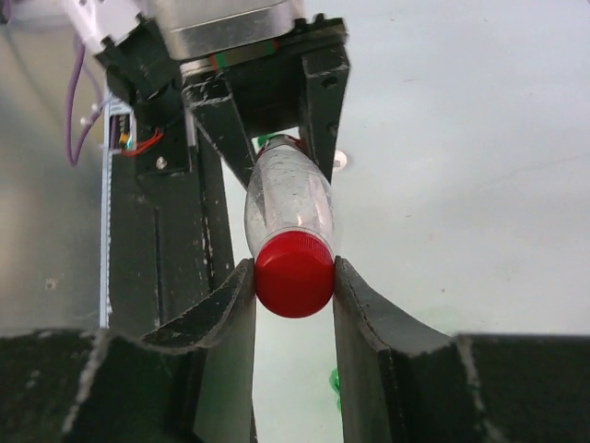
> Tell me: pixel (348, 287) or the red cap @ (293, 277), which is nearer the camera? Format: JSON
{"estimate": "pixel (348, 287)"}
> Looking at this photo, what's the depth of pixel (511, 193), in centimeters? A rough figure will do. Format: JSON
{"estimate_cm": 50}
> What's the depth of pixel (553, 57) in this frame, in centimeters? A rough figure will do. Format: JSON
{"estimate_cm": 61}
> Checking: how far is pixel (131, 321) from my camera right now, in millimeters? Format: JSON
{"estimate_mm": 416}
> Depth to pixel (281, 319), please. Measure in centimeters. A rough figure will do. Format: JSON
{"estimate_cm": 43}
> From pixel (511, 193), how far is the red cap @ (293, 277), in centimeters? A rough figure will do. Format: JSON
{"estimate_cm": 48}
